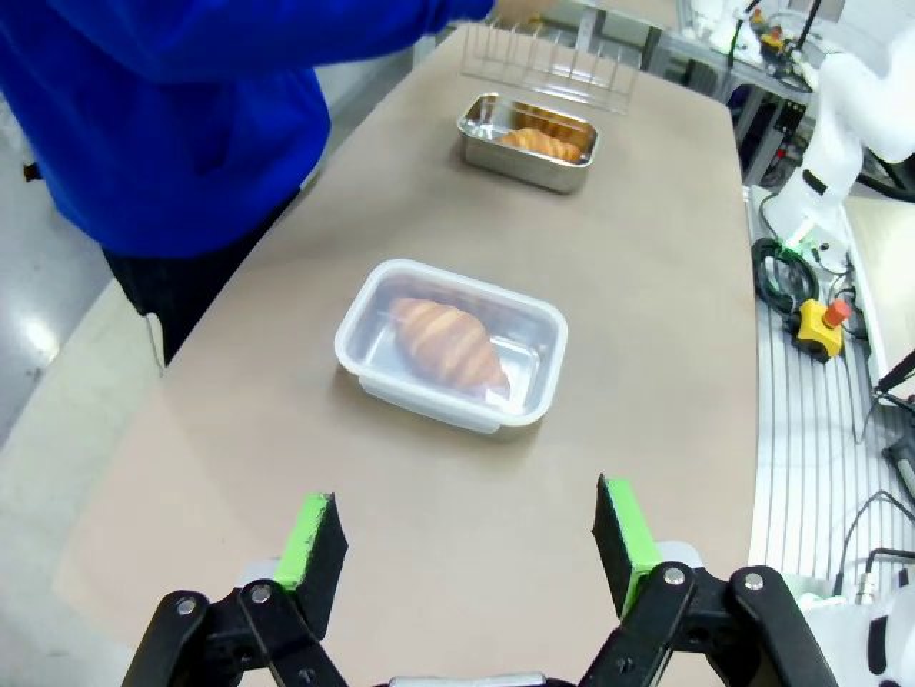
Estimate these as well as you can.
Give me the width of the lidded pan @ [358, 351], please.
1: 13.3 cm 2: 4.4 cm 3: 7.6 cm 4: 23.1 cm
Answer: 1
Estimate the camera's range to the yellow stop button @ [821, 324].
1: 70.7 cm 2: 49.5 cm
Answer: 1
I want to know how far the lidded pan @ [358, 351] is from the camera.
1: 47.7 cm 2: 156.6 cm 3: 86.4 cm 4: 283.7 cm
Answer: 1
